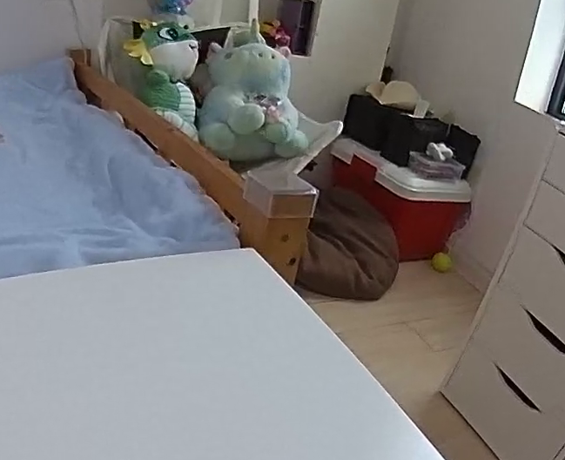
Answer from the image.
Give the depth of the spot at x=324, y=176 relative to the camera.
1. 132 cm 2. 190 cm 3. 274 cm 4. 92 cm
2. 190 cm
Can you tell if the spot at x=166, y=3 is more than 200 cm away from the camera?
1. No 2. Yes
1. No
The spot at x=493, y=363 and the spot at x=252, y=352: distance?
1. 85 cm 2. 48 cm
1. 85 cm
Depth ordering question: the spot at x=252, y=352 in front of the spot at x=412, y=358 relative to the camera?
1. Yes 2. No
1. Yes
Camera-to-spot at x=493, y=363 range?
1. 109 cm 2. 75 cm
1. 109 cm
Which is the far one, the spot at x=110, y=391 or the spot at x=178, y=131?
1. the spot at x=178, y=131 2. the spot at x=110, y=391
1. the spot at x=178, y=131
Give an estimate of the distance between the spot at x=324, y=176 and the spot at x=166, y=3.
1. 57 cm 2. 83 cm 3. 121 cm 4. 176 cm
2. 83 cm
